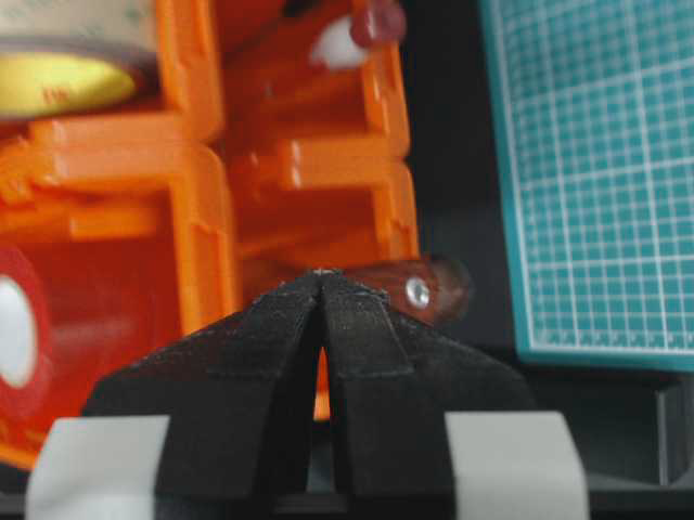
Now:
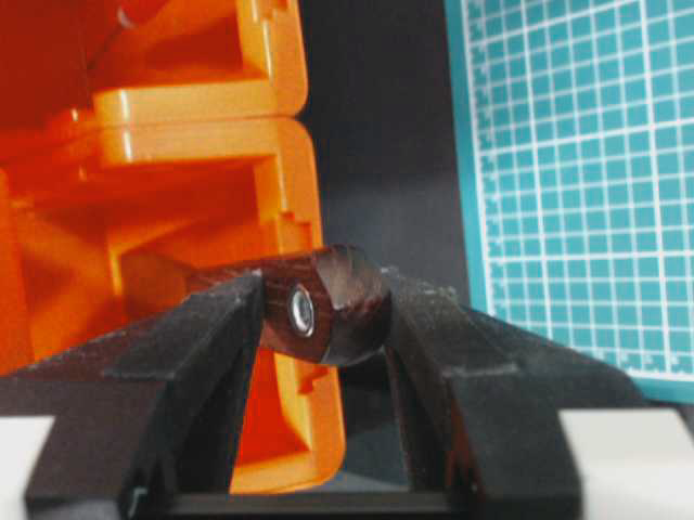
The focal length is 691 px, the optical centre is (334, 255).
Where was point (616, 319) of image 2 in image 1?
[626, 308]
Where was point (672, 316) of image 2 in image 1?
[668, 305]
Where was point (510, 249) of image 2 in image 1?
[543, 257]
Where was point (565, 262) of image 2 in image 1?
[586, 266]
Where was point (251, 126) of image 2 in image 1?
[373, 165]
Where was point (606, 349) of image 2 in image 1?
[619, 332]
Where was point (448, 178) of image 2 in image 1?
[494, 205]
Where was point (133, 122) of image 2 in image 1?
[302, 163]
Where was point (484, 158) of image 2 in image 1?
[522, 189]
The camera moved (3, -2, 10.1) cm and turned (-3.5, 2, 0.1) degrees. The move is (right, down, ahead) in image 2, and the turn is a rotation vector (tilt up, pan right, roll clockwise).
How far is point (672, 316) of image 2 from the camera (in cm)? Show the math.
Same point in image 1: (668, 305)
Lens distortion: small
Without the rotation = (668, 305) rotated by (3.5, -2, -0.1) degrees = (638, 262)
Shift in y = 262 − 316 = -54 px
Pixels from centre = 262 − 255 = 7 px
Depth = (focal length × move down − pixels from centre × move ahead) / shift = (691 × (-2) − 7 × 10.1) / (-54) = (-1382 − 70.7) / (-54) = -1452.7 / (-54) = 26.9 cm
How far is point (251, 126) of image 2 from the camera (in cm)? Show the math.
Same point in image 1: (373, 165)
Lens distortion: small
Without the rotation = (373, 165) rotated by (3.5, -2, -0.1) degrees = (349, 122)
Shift in x = 349 − 251 = 98 px
Pixels from centre = 349 − 334 = 15 px
Depth = (focal length × move right − pixels from centre × move ahead) / shift = (691 × 3 − 15 × 10.1) / 98 = (2073 − 151.5) / 98 = 1921.5 / 98 = 19.6 cm
